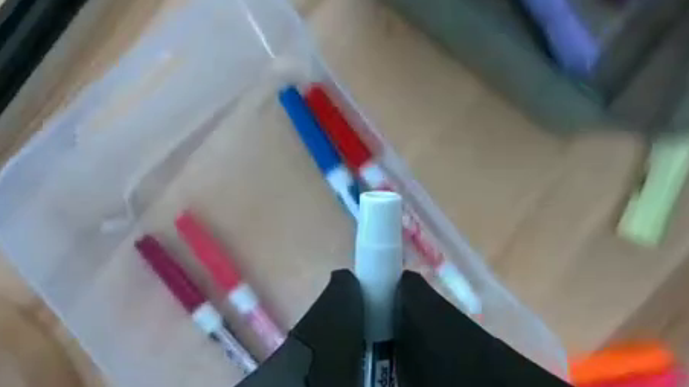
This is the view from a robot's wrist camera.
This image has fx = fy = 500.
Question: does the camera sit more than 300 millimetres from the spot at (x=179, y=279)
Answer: no

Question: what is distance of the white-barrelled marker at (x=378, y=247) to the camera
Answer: It's roughly 98 millimetres from the lens.

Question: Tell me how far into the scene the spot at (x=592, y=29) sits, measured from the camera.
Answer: The camera is 241 millimetres from the spot at (x=592, y=29).

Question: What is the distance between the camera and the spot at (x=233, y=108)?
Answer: Close to 251 millimetres.

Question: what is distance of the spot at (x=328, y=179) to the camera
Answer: Approximately 242 millimetres.

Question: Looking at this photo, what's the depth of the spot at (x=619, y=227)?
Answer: Its depth is about 238 millimetres.

